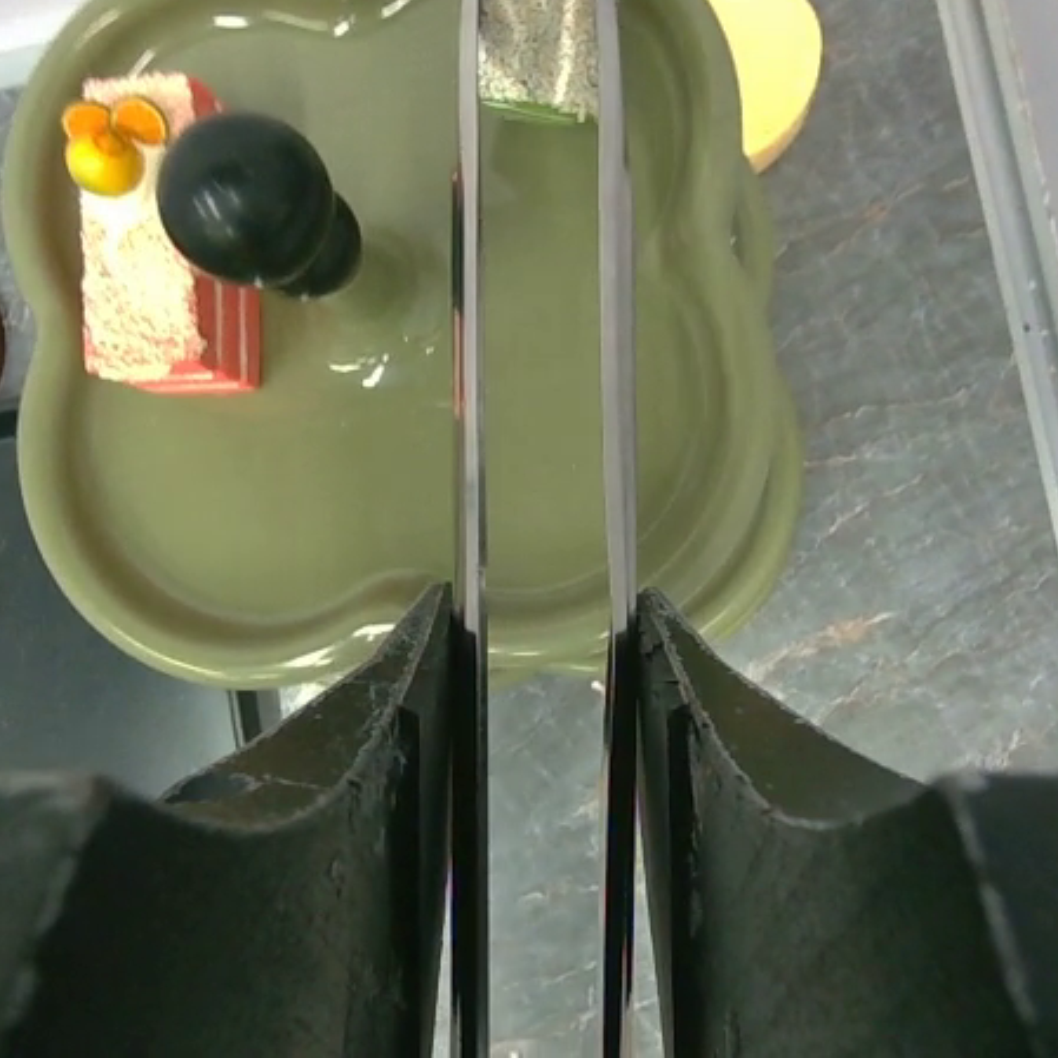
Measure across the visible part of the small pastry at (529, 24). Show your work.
Actual size ≈ 2.1 cm
Edges: (479, 24), (592, 24)
Size in the image = 592 - 479 = 113 px
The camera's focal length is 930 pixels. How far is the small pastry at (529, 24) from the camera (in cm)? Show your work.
Depth = focal length · actual size / size in the image = 930 · 2.1 / 113 = 17.3 cm
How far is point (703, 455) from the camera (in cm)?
20.2
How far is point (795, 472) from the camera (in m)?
0.309
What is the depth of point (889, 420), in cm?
45.8
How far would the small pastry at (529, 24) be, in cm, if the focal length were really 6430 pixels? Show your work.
Depth = focal length · actual size / size in the image = 6430 · 2.1 / 113 = 119.5 cm
